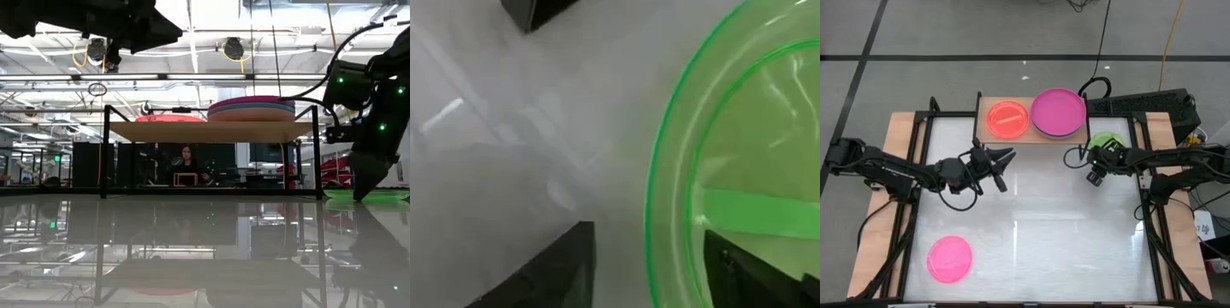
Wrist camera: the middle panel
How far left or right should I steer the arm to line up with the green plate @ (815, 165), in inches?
Just about 2.1 inches right.
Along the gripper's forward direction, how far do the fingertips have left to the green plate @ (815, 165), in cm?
1.8 centimeters.
